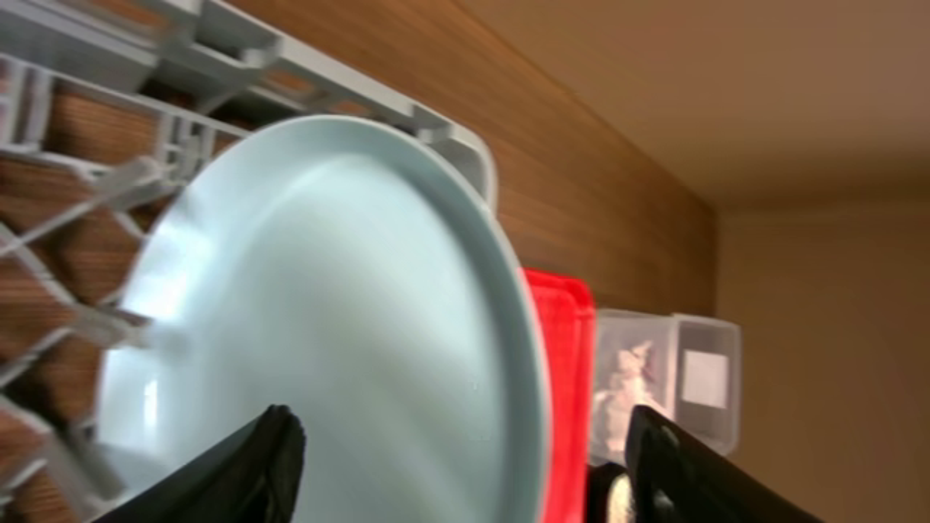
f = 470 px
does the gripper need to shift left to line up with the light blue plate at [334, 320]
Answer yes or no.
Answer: yes
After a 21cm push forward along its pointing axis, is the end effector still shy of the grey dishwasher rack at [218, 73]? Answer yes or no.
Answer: no
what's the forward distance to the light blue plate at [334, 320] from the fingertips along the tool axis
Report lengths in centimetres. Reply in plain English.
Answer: The approach-axis offset between the TCP and the light blue plate at [334, 320] is 6cm.
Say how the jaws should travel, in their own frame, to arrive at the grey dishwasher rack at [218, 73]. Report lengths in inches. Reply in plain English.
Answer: Measured from the fingertips in gripper coordinates, the grey dishwasher rack at [218, 73] lies 4in to the left, 2in up and 5in forward.
